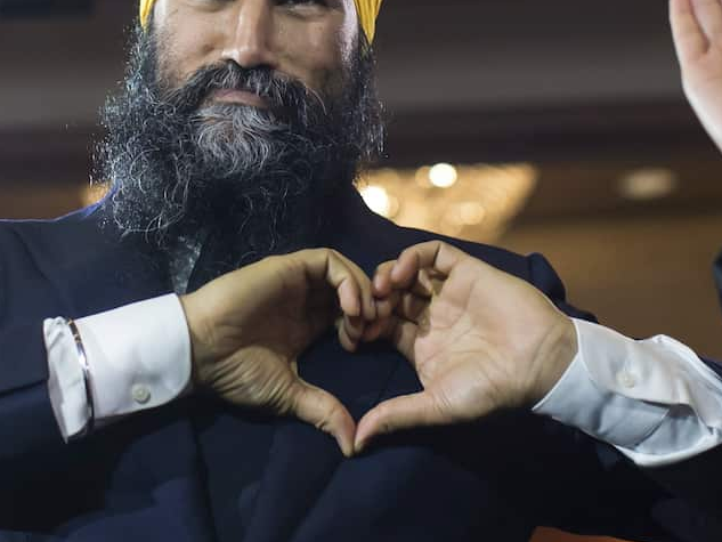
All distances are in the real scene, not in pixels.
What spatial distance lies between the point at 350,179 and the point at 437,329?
41cm

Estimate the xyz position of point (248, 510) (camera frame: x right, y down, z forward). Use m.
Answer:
(-0.13, 0.27, 1.69)

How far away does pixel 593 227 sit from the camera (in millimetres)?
7888

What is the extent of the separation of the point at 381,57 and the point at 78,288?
14.2 ft

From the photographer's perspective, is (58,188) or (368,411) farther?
(58,188)

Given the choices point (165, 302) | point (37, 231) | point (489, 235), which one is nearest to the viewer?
point (165, 302)

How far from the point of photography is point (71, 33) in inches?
226

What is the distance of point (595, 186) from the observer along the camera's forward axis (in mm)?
7380

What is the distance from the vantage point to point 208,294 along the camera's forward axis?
5.30ft

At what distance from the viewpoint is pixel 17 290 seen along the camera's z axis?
1.80 m

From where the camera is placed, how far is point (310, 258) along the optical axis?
65.3 inches

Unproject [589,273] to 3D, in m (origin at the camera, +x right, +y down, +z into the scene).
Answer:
(1.21, 0.01, 7.95)

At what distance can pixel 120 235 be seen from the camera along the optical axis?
1.92 m

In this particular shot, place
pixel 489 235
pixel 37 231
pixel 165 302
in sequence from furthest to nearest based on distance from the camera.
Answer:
1. pixel 489 235
2. pixel 37 231
3. pixel 165 302

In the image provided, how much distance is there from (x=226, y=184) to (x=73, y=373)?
440 millimetres

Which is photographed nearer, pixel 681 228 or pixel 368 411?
pixel 368 411

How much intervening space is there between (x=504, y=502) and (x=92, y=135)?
4.33m

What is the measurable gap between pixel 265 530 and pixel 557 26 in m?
4.47

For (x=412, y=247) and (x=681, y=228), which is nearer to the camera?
(x=412, y=247)

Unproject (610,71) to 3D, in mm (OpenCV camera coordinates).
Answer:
(1005, -803, 6031)

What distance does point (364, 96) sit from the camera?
2.16 meters

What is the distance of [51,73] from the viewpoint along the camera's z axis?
19.7ft

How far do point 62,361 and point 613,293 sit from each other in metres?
6.55
